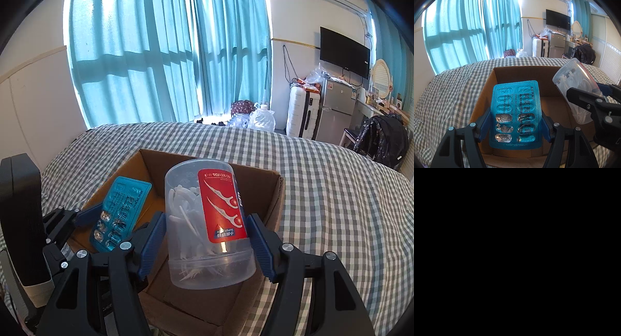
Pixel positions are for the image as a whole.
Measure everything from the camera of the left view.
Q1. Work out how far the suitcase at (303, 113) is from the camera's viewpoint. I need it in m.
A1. 1.290

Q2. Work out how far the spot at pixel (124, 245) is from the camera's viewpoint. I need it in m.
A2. 0.071

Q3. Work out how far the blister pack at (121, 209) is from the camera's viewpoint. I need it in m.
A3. 0.153

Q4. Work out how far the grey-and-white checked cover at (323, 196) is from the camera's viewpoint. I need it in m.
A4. 0.234

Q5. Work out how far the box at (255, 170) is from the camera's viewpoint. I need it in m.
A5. 0.181

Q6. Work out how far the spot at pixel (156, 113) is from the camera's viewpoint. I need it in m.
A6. 1.242

